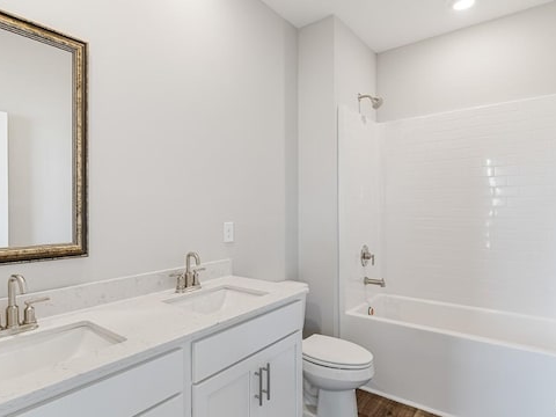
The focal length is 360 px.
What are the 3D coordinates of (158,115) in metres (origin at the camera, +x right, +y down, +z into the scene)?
(-0.57, -0.44, 1.63)

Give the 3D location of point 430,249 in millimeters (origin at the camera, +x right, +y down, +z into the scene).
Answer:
(1219, 332, 3000)

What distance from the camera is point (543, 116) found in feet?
8.50

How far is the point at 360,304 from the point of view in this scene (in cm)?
278

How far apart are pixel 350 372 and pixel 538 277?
5.29 feet

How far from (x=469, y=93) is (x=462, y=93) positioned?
0.16ft

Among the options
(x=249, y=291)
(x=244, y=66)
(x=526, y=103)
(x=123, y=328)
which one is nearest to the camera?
(x=123, y=328)

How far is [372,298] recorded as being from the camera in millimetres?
2957

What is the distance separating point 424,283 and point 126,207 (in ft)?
8.10

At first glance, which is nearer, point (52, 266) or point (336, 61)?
point (52, 266)

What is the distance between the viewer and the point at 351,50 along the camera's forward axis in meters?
2.77

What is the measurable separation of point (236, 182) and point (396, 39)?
6.33ft

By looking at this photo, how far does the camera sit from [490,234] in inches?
109

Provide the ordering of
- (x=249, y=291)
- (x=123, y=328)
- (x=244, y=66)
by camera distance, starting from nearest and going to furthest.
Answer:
1. (x=123, y=328)
2. (x=249, y=291)
3. (x=244, y=66)

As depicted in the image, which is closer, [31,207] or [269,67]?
[31,207]

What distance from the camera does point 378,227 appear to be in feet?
10.3

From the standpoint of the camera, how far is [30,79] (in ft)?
3.98

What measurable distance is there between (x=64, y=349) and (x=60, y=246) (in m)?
0.37

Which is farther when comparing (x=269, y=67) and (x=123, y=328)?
(x=269, y=67)

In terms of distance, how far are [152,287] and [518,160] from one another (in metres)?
2.61

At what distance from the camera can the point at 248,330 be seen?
4.50 feet

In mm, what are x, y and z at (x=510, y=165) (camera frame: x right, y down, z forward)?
(1651, -311, 2708)

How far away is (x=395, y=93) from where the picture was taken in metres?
3.19
